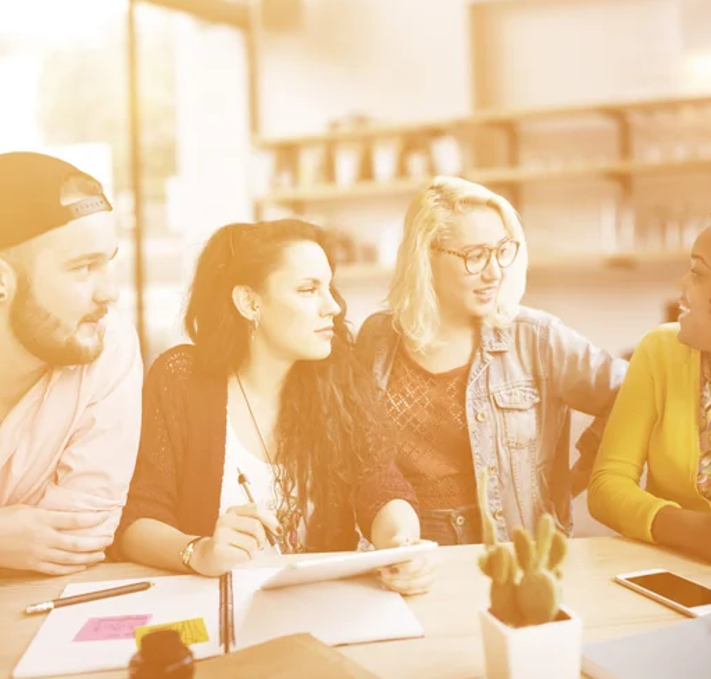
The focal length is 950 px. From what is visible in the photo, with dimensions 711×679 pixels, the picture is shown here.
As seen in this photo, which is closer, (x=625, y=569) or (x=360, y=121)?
(x=625, y=569)

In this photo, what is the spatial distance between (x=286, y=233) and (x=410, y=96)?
3468 mm

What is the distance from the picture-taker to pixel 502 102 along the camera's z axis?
467 cm

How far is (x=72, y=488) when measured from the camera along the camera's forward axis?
138 centimetres

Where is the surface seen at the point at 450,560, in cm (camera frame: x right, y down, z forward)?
(14, 32, 137)

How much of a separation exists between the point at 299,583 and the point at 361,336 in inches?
20.9

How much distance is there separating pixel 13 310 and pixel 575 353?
94cm

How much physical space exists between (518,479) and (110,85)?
2.86 metres

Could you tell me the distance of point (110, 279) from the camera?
4.59ft

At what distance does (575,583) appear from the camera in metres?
1.26

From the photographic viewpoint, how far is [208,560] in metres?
1.30

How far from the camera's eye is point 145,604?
1.22 meters

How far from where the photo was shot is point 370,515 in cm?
147

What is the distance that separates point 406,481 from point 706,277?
579mm

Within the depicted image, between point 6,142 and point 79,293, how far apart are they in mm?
321

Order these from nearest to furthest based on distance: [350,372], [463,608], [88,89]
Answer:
[463,608] → [350,372] → [88,89]

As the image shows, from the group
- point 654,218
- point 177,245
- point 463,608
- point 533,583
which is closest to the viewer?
point 533,583

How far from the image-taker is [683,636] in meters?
1.07

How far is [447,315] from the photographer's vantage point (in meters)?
1.65

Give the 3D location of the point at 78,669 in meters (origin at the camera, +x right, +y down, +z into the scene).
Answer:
(-0.30, 0.36, 1.05)

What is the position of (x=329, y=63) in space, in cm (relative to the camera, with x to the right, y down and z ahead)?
(-13, -143, 491)

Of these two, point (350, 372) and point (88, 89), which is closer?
point (350, 372)

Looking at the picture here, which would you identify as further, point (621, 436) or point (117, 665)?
point (621, 436)
